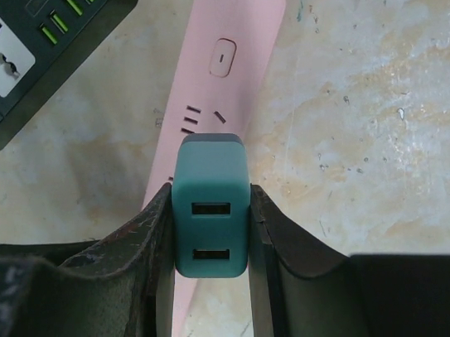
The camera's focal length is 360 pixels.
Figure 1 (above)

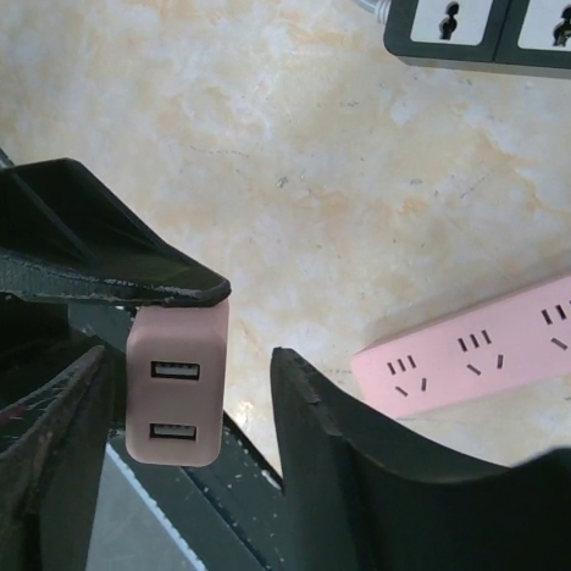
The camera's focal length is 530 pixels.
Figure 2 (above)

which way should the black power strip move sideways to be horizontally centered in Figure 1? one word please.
right
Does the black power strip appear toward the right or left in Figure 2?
right
